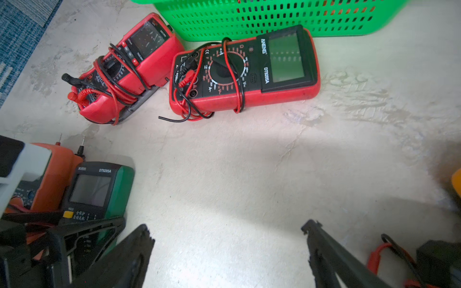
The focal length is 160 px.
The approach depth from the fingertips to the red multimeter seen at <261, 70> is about 148 millimeters.
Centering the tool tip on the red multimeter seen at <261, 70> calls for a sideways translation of 39 millimeters right.
